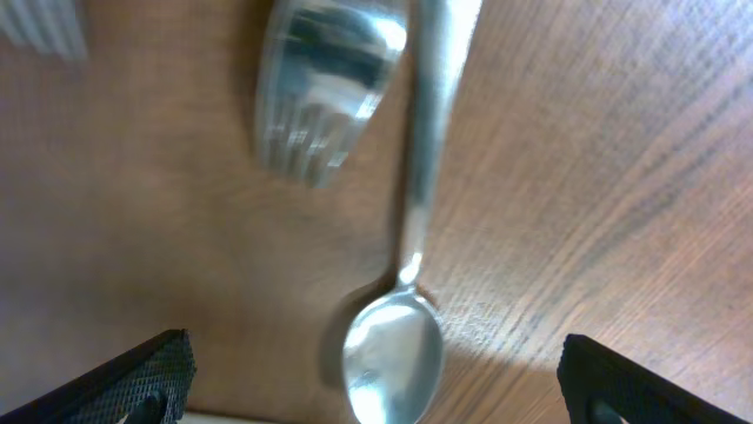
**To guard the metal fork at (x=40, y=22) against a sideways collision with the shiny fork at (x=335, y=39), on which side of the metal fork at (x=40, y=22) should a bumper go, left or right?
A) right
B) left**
A

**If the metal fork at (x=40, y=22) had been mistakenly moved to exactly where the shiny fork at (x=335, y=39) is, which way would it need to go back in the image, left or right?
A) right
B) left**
B

